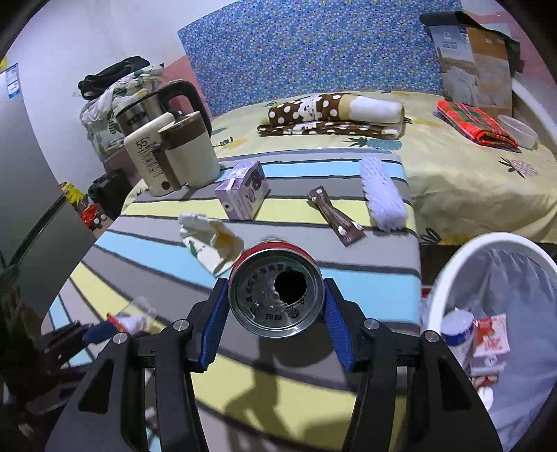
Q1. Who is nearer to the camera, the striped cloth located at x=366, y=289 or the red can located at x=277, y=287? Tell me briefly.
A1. the red can

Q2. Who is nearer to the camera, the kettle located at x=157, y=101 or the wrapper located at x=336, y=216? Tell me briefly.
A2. the wrapper

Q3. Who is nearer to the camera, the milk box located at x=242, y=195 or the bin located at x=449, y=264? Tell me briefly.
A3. the bin

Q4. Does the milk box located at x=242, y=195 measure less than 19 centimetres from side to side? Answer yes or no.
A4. yes

